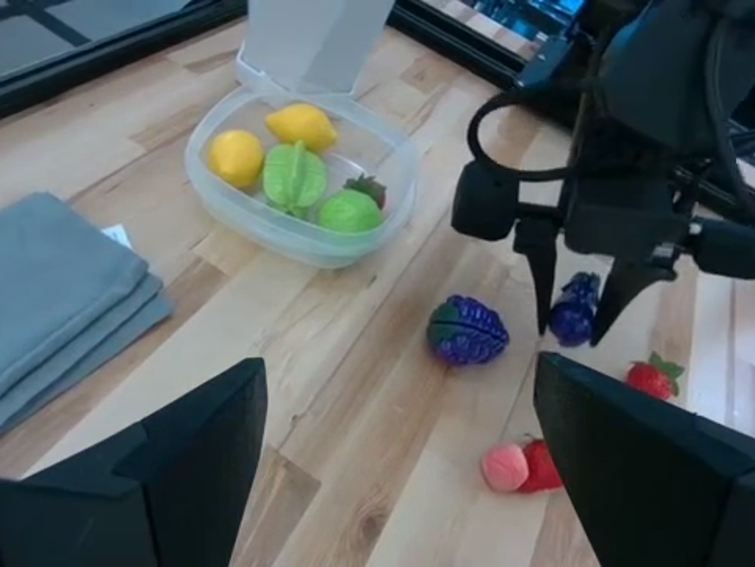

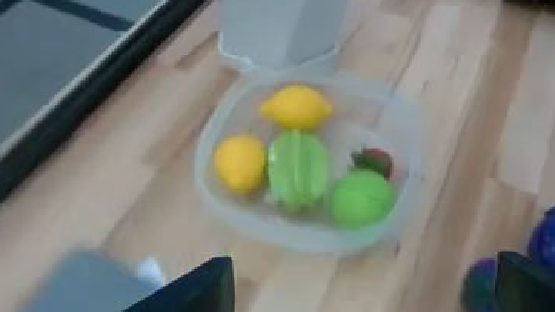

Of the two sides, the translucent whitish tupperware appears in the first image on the left.
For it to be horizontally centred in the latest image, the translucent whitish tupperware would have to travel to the left.
